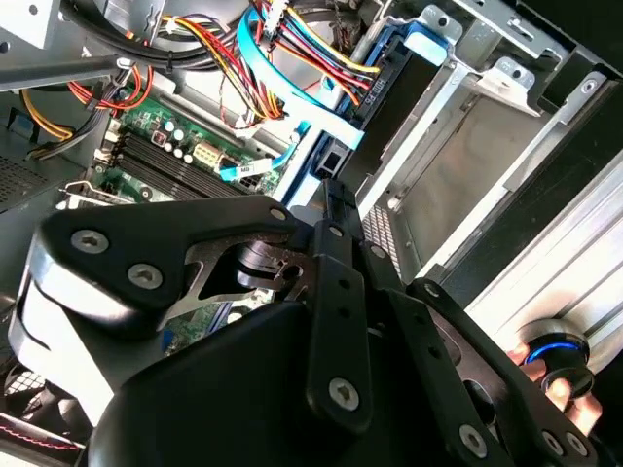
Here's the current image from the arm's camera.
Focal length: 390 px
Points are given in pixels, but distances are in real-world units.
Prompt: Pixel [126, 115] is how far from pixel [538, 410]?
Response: approx. 33.7 centimetres

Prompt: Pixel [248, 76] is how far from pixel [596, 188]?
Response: approx. 30.2 centimetres

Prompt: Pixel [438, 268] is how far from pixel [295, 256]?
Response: approx. 9.5 centimetres

